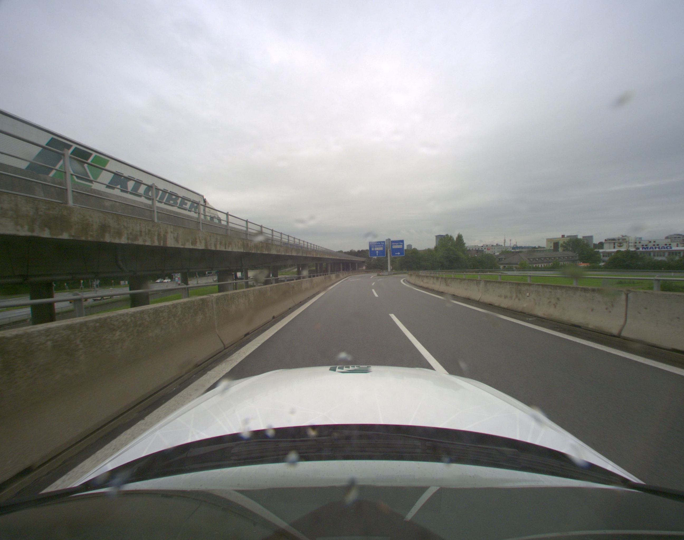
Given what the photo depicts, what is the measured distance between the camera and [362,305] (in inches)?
431

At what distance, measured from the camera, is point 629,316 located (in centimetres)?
535

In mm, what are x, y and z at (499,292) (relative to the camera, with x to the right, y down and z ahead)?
(6064, 946, 10141)

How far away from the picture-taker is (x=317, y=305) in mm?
11275

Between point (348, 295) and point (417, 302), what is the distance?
498cm

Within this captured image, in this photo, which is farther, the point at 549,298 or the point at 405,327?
the point at 549,298

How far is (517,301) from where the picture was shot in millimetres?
9003

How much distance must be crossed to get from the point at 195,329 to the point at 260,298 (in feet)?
9.73

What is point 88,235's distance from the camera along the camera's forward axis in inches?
217

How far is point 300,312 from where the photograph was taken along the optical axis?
9.33 meters

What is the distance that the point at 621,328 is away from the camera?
5.43 meters

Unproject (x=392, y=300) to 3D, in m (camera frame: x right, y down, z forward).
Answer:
(2.28, 1.58, 12.76)

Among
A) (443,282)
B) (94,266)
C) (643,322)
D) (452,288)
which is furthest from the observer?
(443,282)

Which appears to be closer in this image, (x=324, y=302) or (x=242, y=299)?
(x=242, y=299)

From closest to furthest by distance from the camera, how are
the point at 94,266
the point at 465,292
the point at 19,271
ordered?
1. the point at 19,271
2. the point at 94,266
3. the point at 465,292

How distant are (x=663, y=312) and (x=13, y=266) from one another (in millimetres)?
15156

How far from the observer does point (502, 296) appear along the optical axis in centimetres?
991

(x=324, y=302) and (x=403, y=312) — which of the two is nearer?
(x=403, y=312)

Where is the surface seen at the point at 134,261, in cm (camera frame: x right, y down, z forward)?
(-899, -29, 1083)

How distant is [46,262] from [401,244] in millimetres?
66446

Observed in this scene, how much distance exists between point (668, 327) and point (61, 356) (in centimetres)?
875

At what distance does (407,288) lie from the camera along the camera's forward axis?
21.6m

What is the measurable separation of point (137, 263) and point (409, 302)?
12.1 metres
